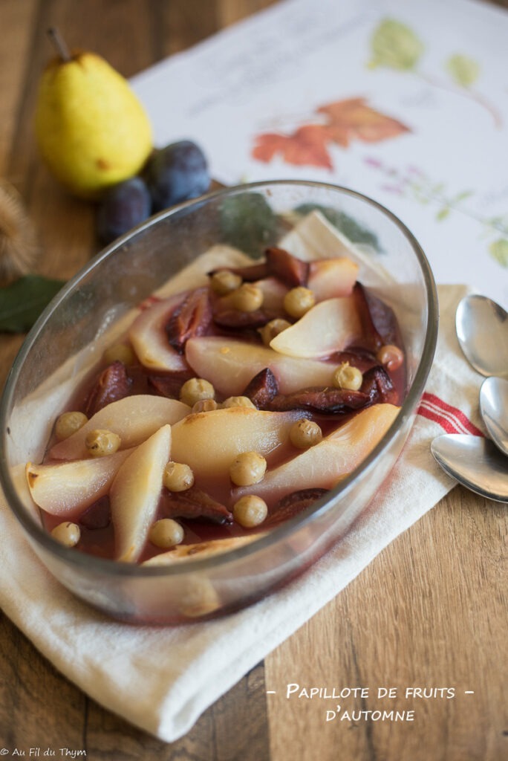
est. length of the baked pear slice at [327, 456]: 8.4 centimetres
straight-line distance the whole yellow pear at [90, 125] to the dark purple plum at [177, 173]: 5.7 centimetres
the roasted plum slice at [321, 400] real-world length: 4.8 centimetres
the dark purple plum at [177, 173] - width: 3.7 centimetres
